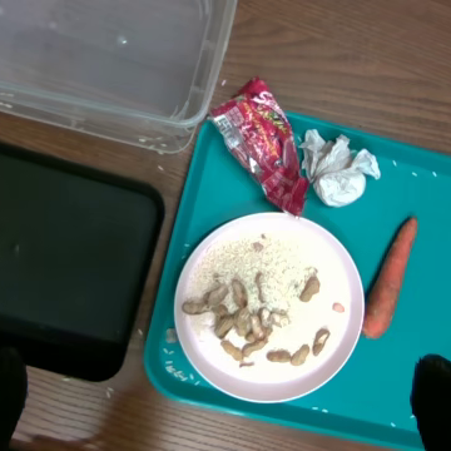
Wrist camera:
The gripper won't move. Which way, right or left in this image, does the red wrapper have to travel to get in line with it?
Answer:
left
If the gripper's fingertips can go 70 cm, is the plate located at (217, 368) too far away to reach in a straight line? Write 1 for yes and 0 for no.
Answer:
0
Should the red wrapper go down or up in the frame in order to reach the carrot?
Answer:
down
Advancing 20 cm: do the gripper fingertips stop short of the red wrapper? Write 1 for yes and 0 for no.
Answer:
1
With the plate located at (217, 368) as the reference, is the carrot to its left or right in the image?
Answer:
right
